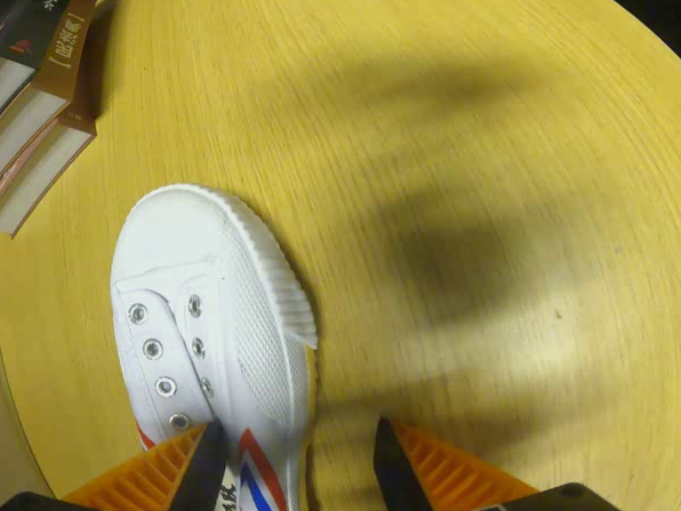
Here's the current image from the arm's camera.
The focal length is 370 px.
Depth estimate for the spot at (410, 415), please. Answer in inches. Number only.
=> 5.8
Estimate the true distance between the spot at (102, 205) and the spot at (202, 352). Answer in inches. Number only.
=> 6.7
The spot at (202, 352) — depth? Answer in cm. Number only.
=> 14.4
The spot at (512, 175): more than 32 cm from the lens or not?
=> Nope
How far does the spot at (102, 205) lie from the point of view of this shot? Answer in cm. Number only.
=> 23.1
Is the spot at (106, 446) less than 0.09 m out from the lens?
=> Nope
